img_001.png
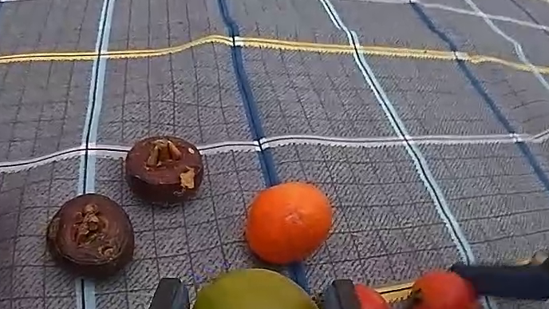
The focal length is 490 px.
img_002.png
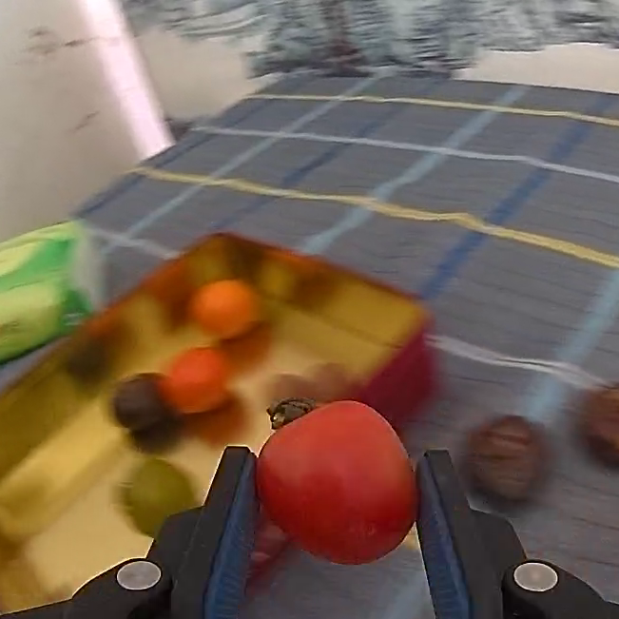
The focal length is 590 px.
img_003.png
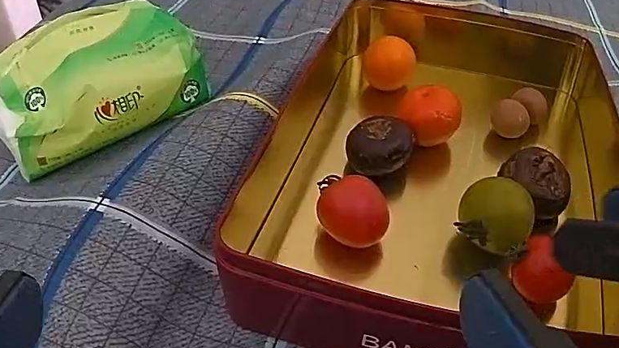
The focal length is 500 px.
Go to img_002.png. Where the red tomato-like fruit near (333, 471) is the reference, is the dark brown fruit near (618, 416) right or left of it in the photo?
right
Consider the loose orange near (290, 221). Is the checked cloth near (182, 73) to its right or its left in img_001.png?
left
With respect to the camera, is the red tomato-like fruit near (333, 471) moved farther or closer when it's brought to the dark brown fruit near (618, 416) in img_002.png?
farther
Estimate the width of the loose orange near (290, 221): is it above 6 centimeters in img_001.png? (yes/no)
no
